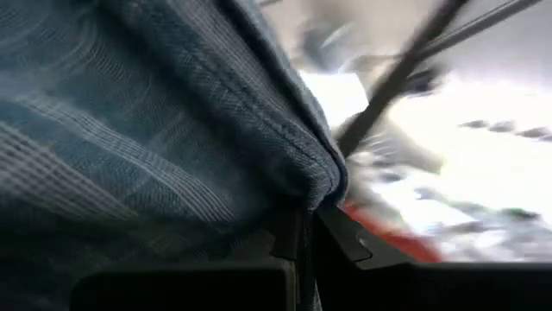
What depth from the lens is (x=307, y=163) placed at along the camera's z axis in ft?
0.312

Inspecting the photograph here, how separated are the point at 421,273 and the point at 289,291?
17 mm

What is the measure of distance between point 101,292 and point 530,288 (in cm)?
5.5

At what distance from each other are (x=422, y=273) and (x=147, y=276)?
0.114 ft

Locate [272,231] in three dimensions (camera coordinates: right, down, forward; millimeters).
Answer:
(-2, 19, 73)

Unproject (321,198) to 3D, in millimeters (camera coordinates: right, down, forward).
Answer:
(15, 14, 97)

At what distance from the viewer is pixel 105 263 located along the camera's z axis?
88mm

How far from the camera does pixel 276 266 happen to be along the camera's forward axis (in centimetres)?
3.5

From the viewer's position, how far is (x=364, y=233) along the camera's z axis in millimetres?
71

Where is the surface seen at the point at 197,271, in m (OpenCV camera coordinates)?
(-0.010, 0.014, 0.035)

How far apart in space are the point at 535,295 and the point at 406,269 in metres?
0.016

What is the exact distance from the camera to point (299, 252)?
68 millimetres

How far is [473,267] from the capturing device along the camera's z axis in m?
0.035

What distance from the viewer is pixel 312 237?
9.0 cm

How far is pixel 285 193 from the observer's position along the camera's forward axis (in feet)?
0.335

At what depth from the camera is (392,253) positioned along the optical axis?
0.061m
